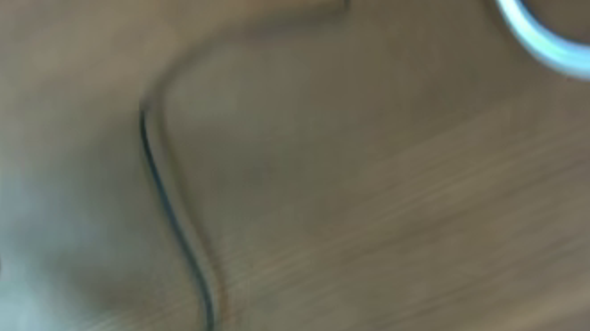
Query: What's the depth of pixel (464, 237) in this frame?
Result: approximately 0.351 m
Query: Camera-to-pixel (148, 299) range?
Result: approximately 0.393 m
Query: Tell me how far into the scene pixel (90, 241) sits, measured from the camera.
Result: approximately 0.410 m
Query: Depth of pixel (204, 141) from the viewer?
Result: approximately 0.399 m
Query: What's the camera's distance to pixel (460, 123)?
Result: approximately 0.361 m
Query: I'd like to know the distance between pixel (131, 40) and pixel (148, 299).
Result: approximately 0.190 m
